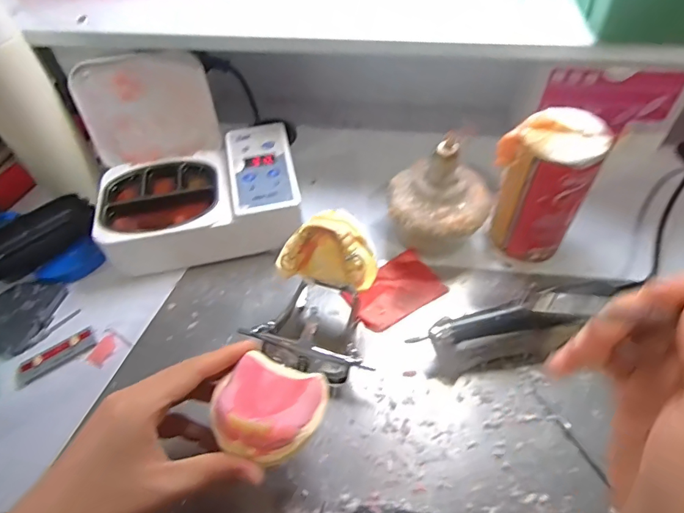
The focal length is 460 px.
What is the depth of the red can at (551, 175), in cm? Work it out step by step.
Edge pixels: (583, 109), (507, 255)
Actual span: about 13.9 cm
Span in pixels = sqrt((583 - 507)^2 + (255 - 109)^2) = 165 px
Depth = focal length * actual span / span in pixels = 460 * 13.9 / 165 = 38.8 cm
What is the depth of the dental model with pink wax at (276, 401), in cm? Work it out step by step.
Edge pixels: (214, 389), (317, 427)
Actual span: about 7.0 cm
Span in pixels = sqrt((317 - 214)^2 + (427 - 389)^2) = 110 px
Depth = focal length * actual span / span in pixels = 460 * 7.0 / 110 = 29.3 cm
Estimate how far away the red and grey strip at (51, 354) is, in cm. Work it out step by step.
Edge pixels: (15, 379), (94, 334)
Actual span: about 7.6 cm
Span in pixels = sqrt((94 - 15)^2 + (379 - 334)^2) = 91 px
Depth = focal length * actual span / span in pixels = 460 * 7.6 / 91 = 38.4 cm
